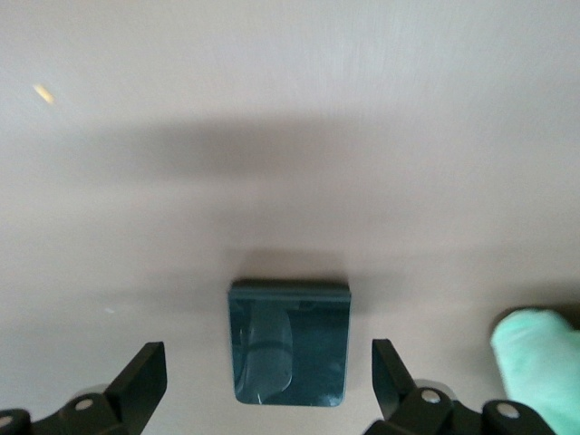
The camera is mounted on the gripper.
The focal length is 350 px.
Query: What is the fingertip distance to the green plush toy at 535,343?
Result: Measured at the fingertips, my distance to the green plush toy at 535,343 is 5.6 in.
